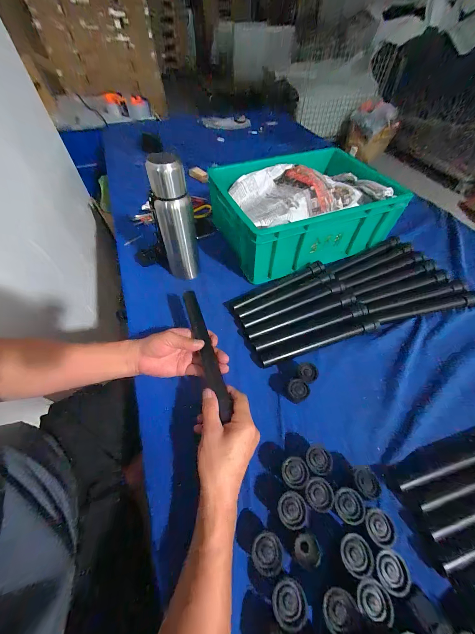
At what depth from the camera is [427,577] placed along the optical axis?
9.90 inches

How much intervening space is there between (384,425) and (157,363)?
1.258 ft

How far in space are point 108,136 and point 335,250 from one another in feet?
4.08

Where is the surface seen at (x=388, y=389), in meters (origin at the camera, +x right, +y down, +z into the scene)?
(0.263, 0.126, 0.402)

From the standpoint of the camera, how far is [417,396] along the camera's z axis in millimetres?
394

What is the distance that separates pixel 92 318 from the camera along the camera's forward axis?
3.195ft

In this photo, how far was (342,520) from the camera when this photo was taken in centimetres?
27.6

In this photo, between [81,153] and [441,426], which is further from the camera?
[81,153]

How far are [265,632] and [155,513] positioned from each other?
173 mm

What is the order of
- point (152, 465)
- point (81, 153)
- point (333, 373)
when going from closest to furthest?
point (152, 465) < point (333, 373) < point (81, 153)

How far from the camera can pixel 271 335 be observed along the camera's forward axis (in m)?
0.44

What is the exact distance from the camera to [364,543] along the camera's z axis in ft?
0.87

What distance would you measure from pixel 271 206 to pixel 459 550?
23.59 inches

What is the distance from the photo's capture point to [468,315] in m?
0.47

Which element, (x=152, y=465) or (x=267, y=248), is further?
(x=267, y=248)

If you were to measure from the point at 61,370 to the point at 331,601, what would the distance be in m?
0.43

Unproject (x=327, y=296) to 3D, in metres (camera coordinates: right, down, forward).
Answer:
(0.195, -0.044, 0.498)

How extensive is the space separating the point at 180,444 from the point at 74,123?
1.55 meters

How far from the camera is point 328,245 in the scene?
542 mm

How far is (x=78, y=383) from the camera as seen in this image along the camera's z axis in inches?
14.32

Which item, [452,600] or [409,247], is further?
[409,247]

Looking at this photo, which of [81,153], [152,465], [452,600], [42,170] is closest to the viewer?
[452,600]

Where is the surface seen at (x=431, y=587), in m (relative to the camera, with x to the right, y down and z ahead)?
(0.208, 0.289, 0.247)
